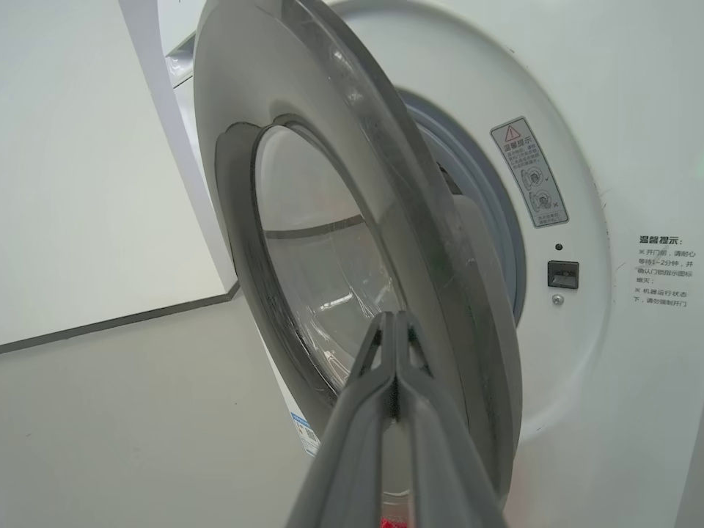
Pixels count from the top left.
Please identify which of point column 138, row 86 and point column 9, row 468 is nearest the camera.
point column 9, row 468
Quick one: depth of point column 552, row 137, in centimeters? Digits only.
23.5
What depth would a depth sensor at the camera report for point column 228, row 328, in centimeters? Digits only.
144.5
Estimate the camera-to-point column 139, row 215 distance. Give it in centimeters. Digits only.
150.9
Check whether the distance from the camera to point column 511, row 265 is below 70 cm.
yes
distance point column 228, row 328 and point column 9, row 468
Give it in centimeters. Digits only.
69.5
